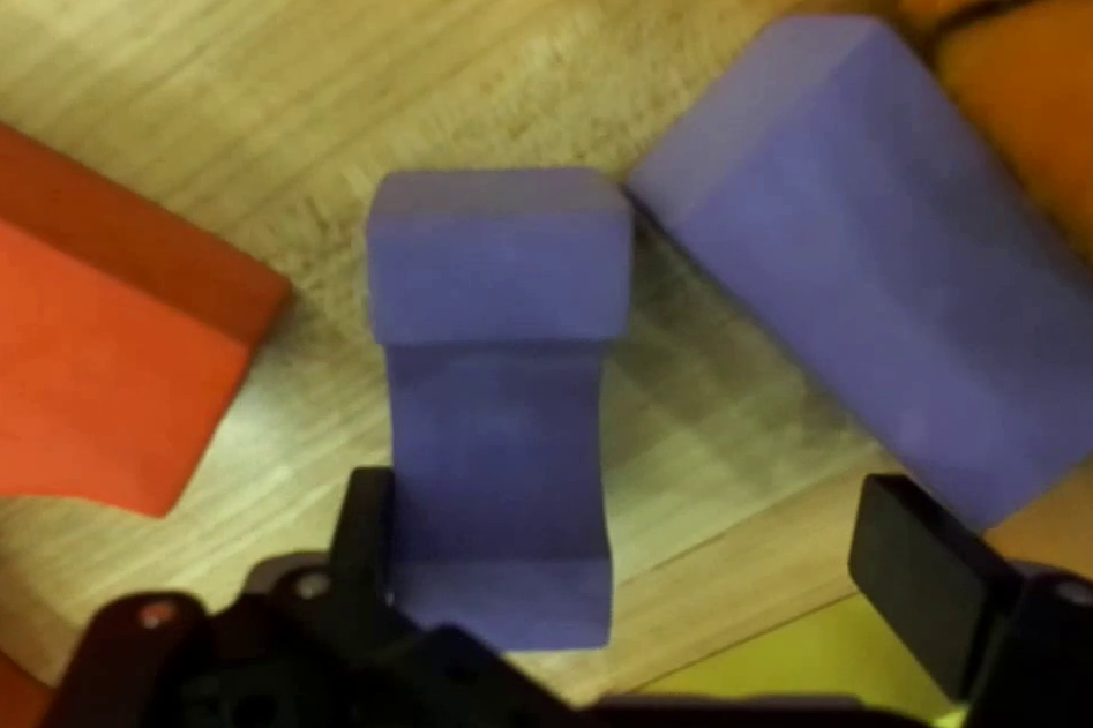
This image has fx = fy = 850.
What depth would a depth sensor at the camera report for the purple block near x=824, y=185?
A. 0.11 m
B. 0.07 m

A

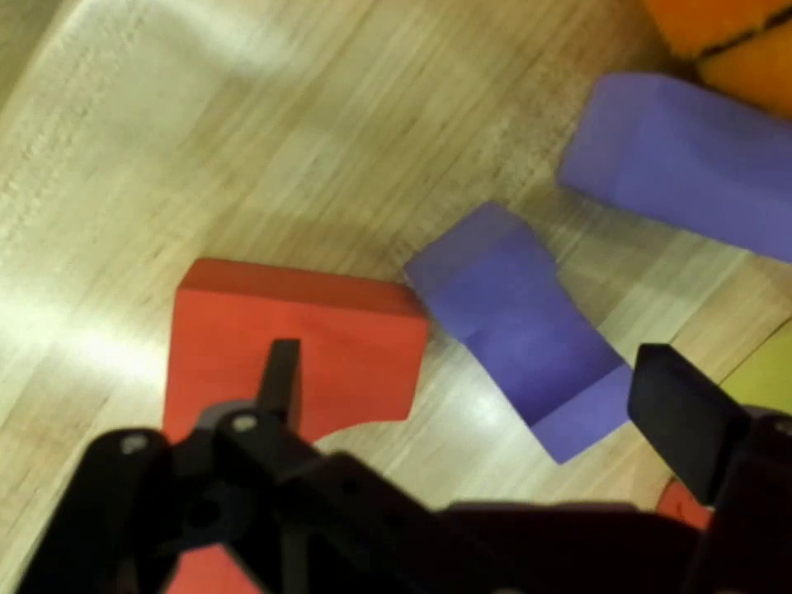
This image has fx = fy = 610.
What depth would a depth sensor at the camera report for the plain purple block near x=684, y=157?
A. 0.29 m
B. 0.17 m
C. 0.10 m
D. 0.05 m

B

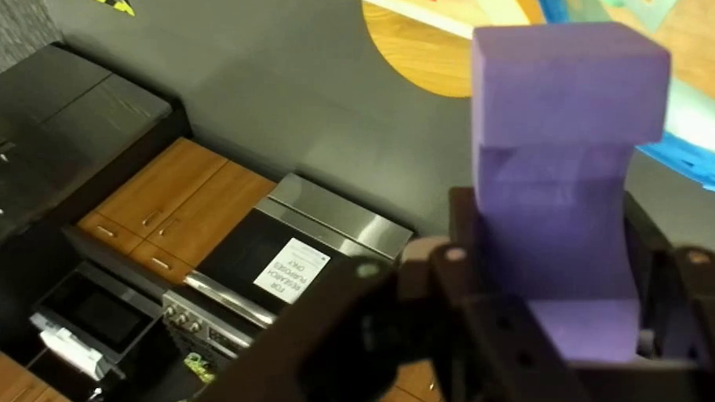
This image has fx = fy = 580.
What depth would a depth sensor at the camera report for the plain purple block near x=570, y=80?
A. 0.07 m
B. 0.12 m

B

